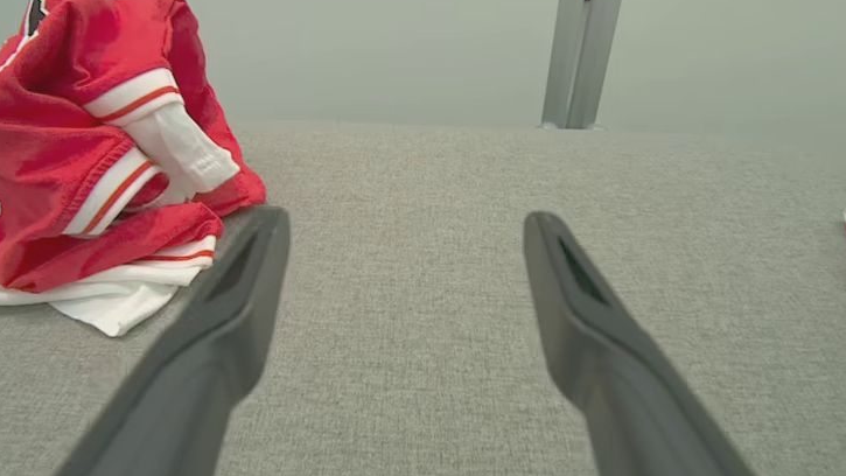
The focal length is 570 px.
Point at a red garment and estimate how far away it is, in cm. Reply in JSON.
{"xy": [48, 215], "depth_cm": 25.6}
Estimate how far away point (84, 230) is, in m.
0.264
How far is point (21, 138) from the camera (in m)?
0.246
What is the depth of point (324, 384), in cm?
24.3
